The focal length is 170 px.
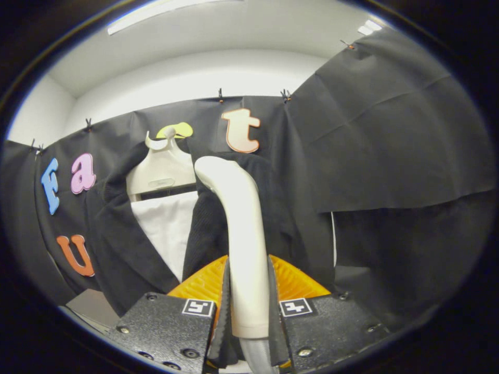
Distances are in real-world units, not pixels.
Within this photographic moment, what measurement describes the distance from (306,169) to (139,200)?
0.79m

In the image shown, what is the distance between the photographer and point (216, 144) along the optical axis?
789 mm

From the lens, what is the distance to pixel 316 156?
2.453 ft

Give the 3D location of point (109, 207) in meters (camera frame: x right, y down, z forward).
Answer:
(-0.222, 0.037, 0.192)

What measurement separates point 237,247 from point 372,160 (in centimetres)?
56.2

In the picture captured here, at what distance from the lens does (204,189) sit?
237mm

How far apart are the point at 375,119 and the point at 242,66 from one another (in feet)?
3.39

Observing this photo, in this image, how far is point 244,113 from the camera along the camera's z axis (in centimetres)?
83.6

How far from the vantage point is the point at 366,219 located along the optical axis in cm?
58.8

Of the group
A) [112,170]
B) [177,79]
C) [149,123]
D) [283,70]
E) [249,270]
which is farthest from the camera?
[283,70]

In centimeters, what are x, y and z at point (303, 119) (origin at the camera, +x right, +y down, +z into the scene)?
(28.6, -41.4, 79.5)

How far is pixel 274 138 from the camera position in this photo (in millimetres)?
901

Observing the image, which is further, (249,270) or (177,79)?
(177,79)

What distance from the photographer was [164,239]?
22.2 centimetres

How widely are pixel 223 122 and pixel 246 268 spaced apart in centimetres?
86.0

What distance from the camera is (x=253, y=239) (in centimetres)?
11.9

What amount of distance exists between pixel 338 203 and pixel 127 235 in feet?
2.35

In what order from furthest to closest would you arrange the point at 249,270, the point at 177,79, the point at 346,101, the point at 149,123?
the point at 177,79, the point at 149,123, the point at 346,101, the point at 249,270

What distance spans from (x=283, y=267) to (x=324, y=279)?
0.87 metres

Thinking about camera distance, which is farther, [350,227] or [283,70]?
[283,70]

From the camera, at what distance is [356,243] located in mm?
642

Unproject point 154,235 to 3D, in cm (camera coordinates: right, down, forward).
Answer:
(-14.8, 8.5, 22.0)

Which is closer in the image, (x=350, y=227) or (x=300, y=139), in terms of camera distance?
(x=350, y=227)
